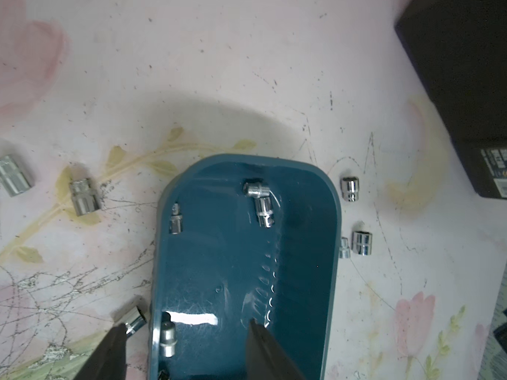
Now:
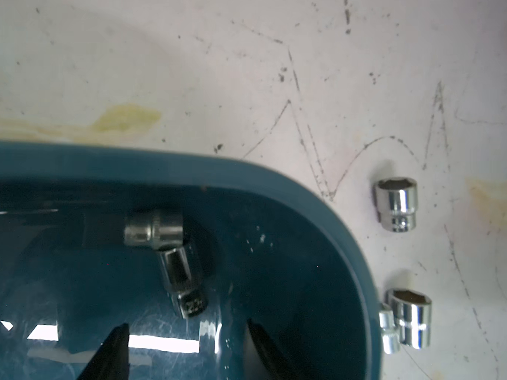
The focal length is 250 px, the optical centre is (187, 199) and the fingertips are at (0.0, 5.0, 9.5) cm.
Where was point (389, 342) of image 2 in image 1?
[345, 253]
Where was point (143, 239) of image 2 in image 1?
[255, 192]
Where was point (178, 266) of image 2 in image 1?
[267, 204]
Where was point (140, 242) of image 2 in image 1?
[254, 193]
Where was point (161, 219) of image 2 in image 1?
[261, 184]
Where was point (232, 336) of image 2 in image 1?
[281, 241]
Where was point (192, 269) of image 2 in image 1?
[271, 206]
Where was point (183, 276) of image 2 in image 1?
[269, 208]
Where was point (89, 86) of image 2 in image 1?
[232, 131]
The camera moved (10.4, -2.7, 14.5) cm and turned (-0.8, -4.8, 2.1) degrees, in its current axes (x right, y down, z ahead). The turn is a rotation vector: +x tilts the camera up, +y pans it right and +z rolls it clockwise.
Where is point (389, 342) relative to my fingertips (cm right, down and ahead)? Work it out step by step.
Same point in image 1: (345, 253)
Lens distortion: small
Without the rotation = (345, 253) rotated by (0.8, 4.8, -2.1) degrees = (377, 246)
Shift in y = 246 - 342 = -96 px
Pixels from centre = 246 - 199 = 47 px
Depth = (focal length × move down - pixels from centre × move ahead) / shift = (250 × (-2.7) - 47 × 14.5) / (-96) = (-675 - 681.5) / (-96) = -1356.5 / (-96) = 14.1 cm
Right of the camera ≈ 11.4 cm
Down from the camera ≈ 7.5 cm
Offset = (right, down, depth) - fingertips = (11.4, 7.5, 14.1) - (0.0, 5.0, 9.5) = (11.4, 2.5, 4.6) cm
Between the fingers? no
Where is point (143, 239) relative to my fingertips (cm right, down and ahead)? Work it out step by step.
Same point in image 1: (255, 192)
Lens distortion: small
Without the rotation = (255, 192) rotated by (0.8, 4.8, -2.1) degrees = (278, 185)
Shift in x = 278 - 143 = 135 px
Pixels from centre = 278 - 187 = 91 px
Depth = (focal length × move right - pixels from centre × move ahead) / shift = (250 × 10.4 - 91 × 14.5) / 135 = (2600 - 1319.5) / 135 = 1280.5 / 135 = 9.5 cm
Right of the camera = (x - centre x) × depth / focal length = (143 - 187) × 9.5 / 250 = -1.7 cm
Down from the camera = (y - centre y) × depth / focal length = (239 - 199) × 9.5 / 250 = 1.5 cm
Offset = (right, down, depth) - fingertips = (-1.7, 1.5, 9.5) - (0.0, 5.0, 9.5) = (-1.7, -3.5, 0.0) cm
Between the fingers? no
